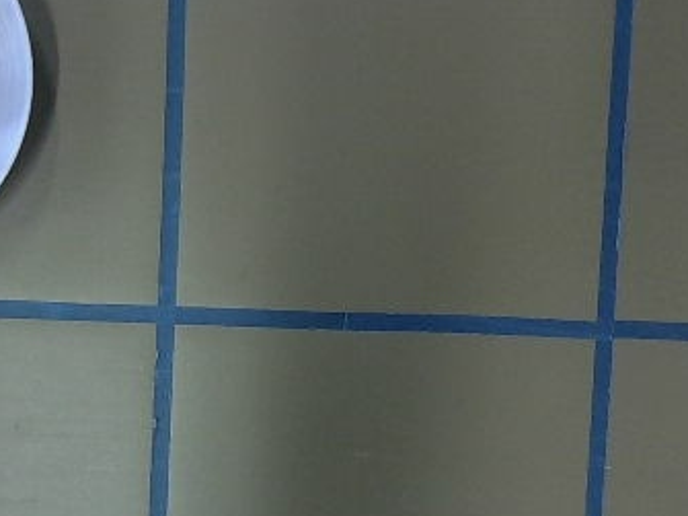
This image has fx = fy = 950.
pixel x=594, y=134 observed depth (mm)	531
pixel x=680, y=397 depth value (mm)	538
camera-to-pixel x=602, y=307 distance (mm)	533
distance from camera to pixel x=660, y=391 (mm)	537
